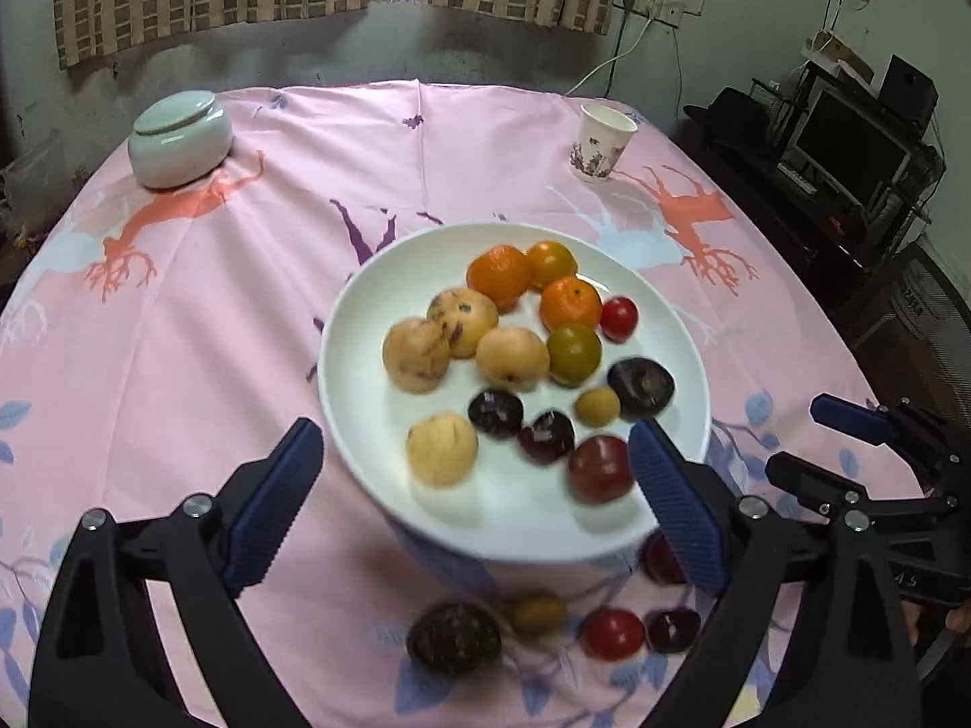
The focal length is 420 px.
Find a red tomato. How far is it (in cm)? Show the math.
Position in the image: (620, 319)
Endpoints: (615, 342), (623, 296)
Size in the image = √((623 − 615)² + (342 − 296)²) = 47 px
Actual size ≈ 3.5 cm
Depth = focal length × actual size / size in the image = 420 × 3.5 / 47 = 31.3 cm
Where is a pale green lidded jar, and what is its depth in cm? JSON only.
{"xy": [179, 139], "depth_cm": 33.9}
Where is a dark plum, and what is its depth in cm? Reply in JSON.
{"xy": [673, 629], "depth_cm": 14.8}
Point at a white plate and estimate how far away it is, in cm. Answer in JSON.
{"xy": [367, 324], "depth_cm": 26.5}
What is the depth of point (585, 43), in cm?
99.7
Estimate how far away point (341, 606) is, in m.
0.164
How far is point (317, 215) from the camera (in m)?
0.359
